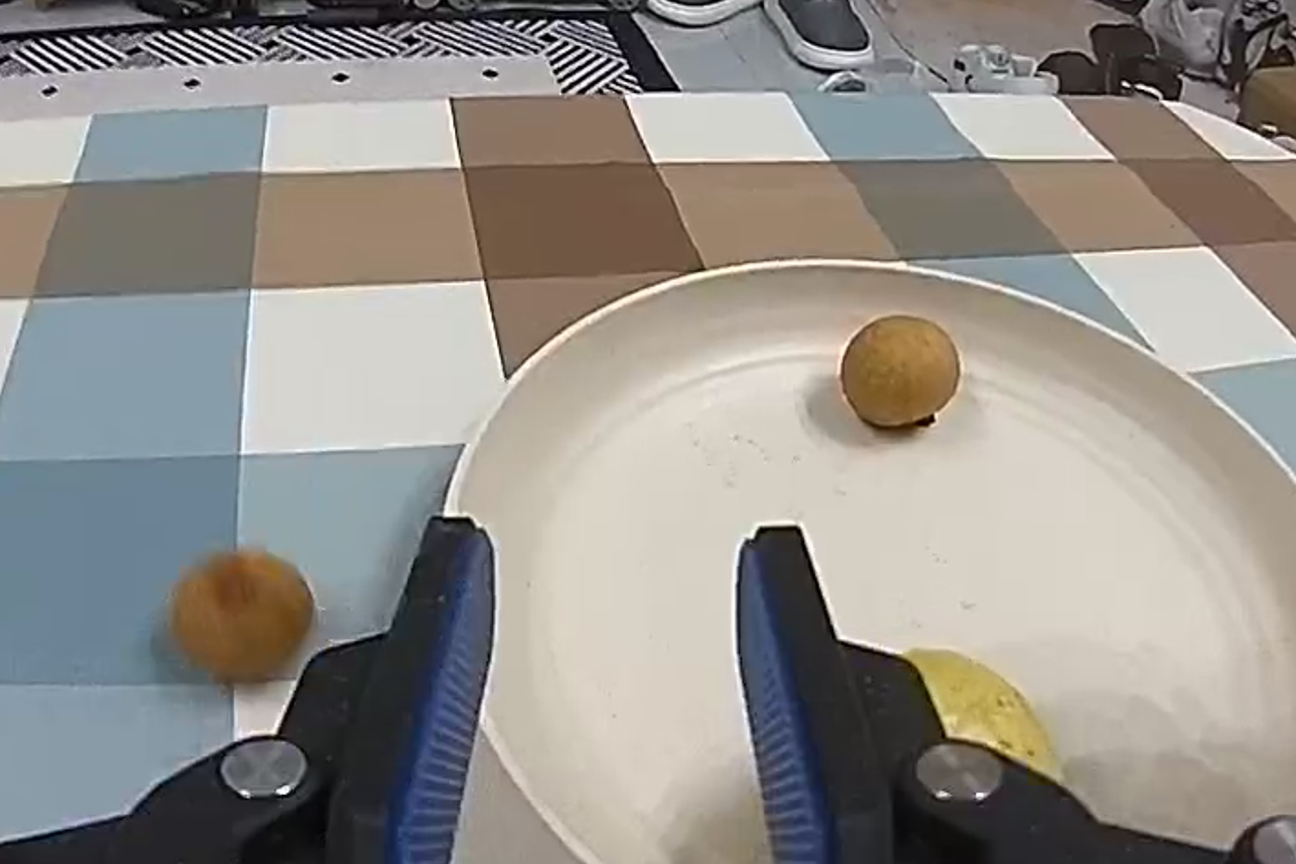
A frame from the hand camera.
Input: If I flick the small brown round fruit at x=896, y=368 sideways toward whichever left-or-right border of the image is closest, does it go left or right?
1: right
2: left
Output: 1
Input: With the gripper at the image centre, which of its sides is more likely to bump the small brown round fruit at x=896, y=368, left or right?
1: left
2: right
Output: 2
